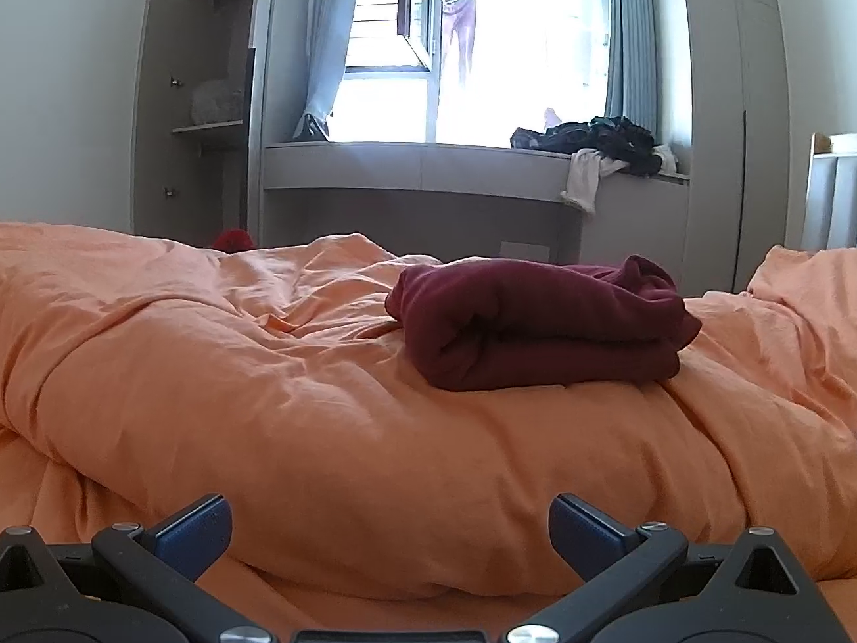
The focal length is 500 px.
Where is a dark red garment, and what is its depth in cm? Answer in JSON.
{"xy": [543, 334], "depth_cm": 30.7}
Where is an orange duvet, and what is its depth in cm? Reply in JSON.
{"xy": [254, 400], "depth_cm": 28.1}
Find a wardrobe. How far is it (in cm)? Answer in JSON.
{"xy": [201, 104], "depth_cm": 202.1}
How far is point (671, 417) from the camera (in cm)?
29.1
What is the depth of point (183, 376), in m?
0.295
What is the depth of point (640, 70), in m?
1.907
